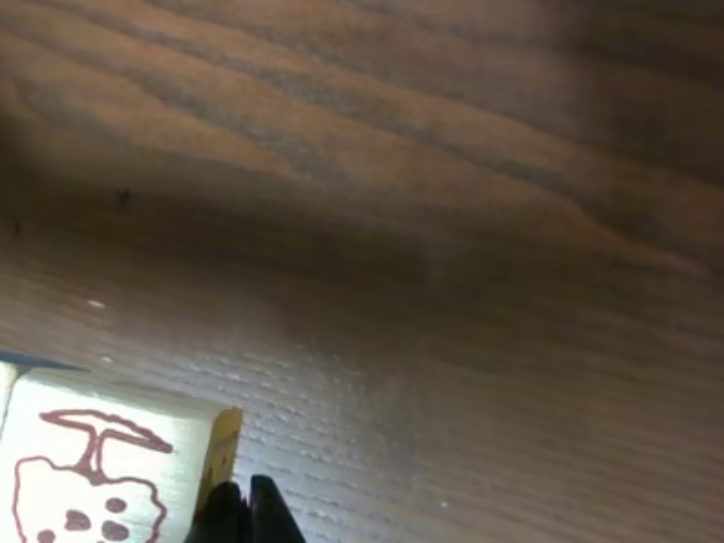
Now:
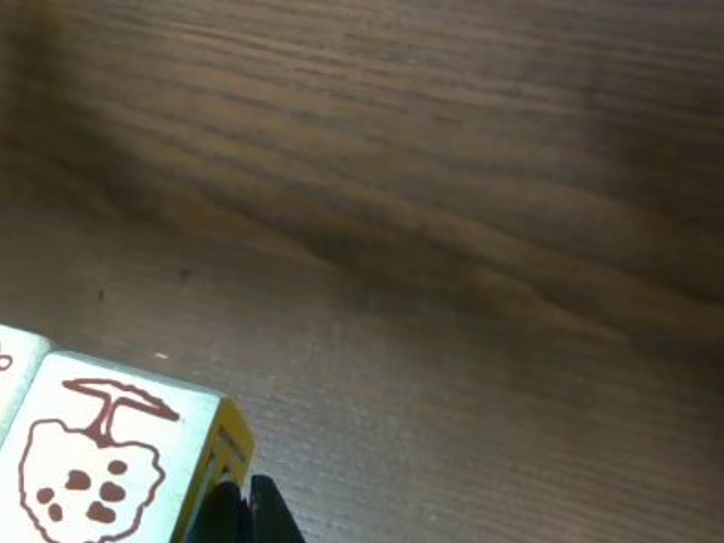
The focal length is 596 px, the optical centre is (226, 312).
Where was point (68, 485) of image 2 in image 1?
moved
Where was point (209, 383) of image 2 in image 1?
[159, 340]
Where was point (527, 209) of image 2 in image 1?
[578, 96]
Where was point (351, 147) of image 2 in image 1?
[340, 15]
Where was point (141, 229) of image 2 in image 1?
[64, 137]
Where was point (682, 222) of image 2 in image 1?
out of view
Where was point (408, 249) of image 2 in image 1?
[416, 155]
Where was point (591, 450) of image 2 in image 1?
[652, 418]
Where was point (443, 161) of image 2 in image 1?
[465, 32]
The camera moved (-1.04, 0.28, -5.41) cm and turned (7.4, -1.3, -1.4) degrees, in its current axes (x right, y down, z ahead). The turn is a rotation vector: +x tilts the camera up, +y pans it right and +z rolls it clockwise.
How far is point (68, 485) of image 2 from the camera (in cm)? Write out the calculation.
Match in image 1: it moved, so can't triangulate
Estimated depth ≈ 8.9 cm
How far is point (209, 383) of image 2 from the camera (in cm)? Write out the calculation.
Match in image 1: (159, 340)
Lens distortion: small
With the camera's turn undone = (159, 340) rotated by (-7.4, 1.3, 1.4) degrees = (170, 416)
Shift in x = 170 - 209 = -39 px
Pixels from centre = 170 - 226 = -56 px
Depth = (focal length · move right - pixels from centre · move ahead) / shift = (596 · (-1.04) - (-56) · (-5.41)) / (-39) = (-619.84 - 302.96) / (-39) = -922.8 / (-39) = 23.7 cm
